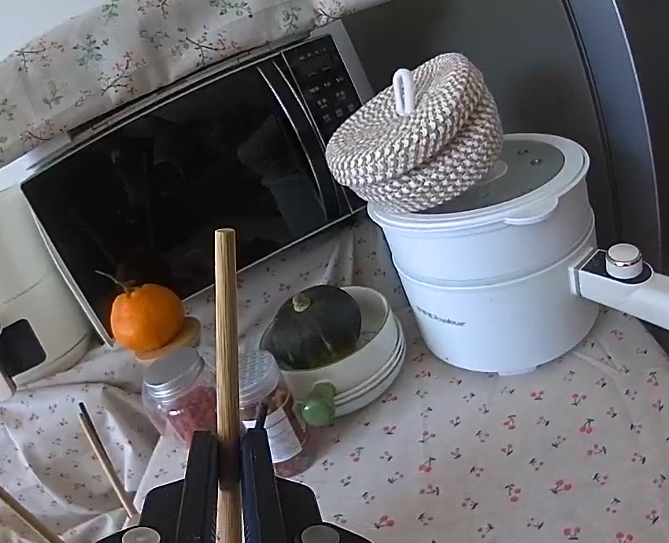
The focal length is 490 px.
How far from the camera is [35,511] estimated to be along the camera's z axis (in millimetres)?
577

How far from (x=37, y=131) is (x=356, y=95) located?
1.324 feet

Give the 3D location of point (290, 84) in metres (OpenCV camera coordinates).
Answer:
(-0.047, -0.239, 0.586)

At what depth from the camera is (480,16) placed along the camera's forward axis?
1.856ft

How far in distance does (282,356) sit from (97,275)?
263 mm

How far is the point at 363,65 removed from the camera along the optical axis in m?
0.88

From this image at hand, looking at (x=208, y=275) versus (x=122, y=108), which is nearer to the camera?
(x=122, y=108)

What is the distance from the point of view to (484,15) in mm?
556

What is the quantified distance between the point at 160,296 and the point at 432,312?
0.921ft

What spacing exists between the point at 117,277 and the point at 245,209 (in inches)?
7.35

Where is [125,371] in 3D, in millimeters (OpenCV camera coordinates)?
(-290, 138, 622)

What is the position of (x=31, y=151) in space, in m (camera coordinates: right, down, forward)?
(-0.350, -0.154, 0.484)

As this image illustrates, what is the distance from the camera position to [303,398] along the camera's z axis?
457mm

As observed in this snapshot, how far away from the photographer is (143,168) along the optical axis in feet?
1.80

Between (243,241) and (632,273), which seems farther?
(243,241)

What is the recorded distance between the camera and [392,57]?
0.80 m

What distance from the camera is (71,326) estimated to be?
64.6cm

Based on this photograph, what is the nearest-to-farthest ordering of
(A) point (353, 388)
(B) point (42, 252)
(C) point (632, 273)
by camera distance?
1. (C) point (632, 273)
2. (A) point (353, 388)
3. (B) point (42, 252)

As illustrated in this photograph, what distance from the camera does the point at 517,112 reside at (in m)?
0.61

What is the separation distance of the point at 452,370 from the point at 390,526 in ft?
0.63

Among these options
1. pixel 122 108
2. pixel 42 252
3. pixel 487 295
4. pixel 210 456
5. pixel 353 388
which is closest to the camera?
pixel 210 456

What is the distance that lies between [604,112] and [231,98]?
1.464ft

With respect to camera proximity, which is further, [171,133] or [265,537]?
[171,133]
